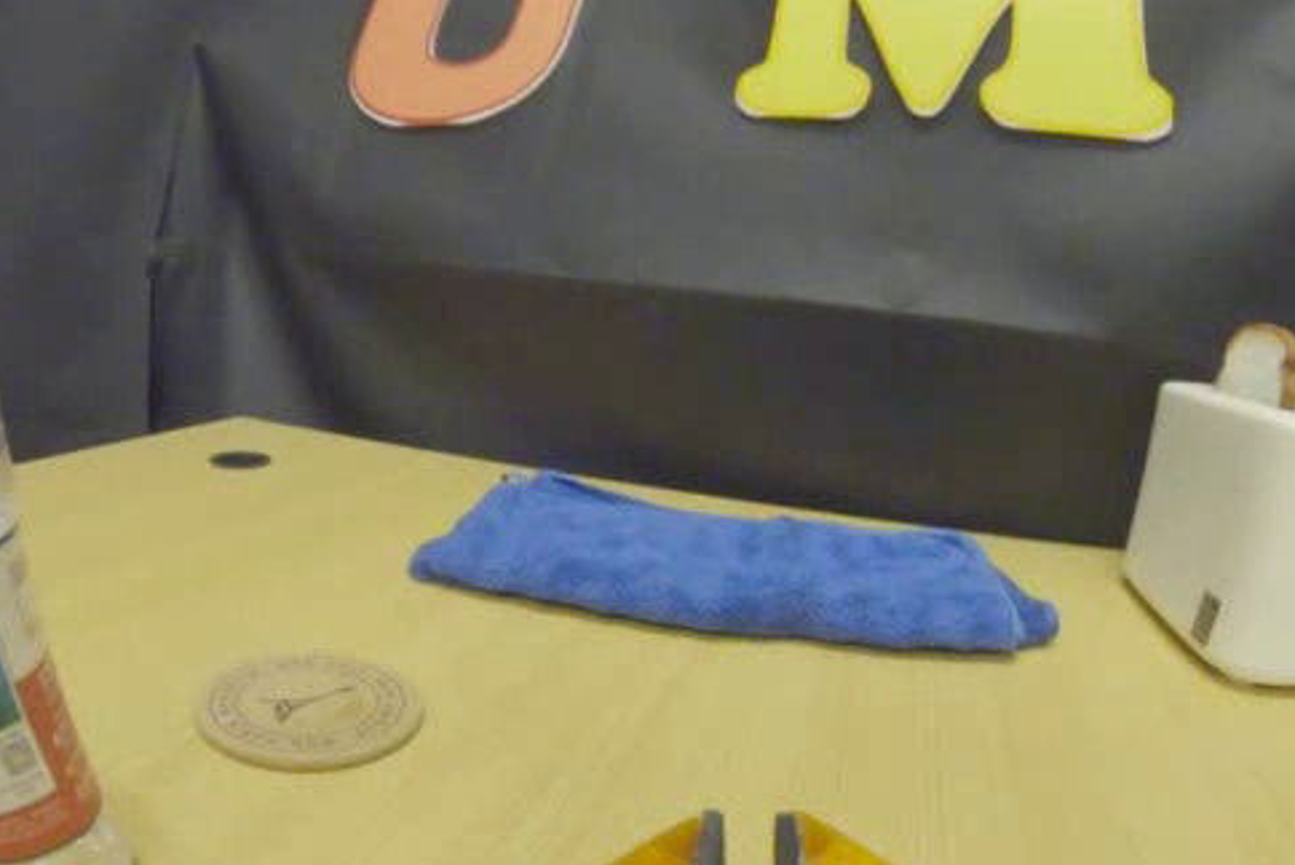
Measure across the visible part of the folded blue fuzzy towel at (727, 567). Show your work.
Actual size ≈ 34.9 cm
Edge pixels: (453, 526), (1054, 617)
Size in the image = √((1054 - 453)² + (617 - 526)²) = 608 px
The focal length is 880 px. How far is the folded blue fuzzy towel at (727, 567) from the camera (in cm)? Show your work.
Depth = focal length · actual size / size in the image = 880 · 34.9 / 608 = 50.5 cm
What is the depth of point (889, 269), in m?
0.708
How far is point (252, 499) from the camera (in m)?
0.567
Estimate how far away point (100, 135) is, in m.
0.906
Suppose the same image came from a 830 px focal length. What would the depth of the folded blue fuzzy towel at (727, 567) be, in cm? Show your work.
Depth = focal length · actual size / size in the image = 830 · 34.9 / 608 = 47.6 cm
